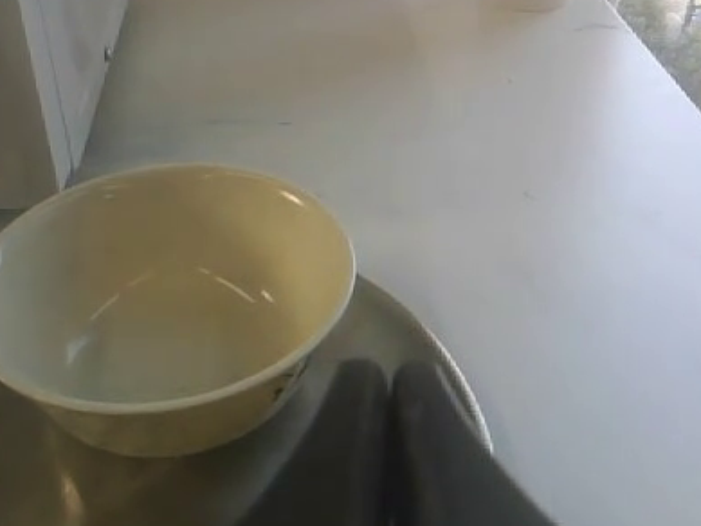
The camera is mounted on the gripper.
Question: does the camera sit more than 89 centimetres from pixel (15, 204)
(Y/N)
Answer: N.

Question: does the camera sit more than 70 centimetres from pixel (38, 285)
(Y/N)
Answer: N.

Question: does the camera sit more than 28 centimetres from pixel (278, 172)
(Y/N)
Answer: Y.

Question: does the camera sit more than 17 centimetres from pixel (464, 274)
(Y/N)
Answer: Y.

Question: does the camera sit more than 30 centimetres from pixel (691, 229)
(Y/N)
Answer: Y.

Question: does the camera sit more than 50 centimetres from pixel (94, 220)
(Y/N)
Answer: N.

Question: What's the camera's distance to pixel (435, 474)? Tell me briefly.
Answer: 8.8 centimetres.

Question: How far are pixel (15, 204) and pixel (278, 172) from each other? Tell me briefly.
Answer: My estimate is 12.7 centimetres.

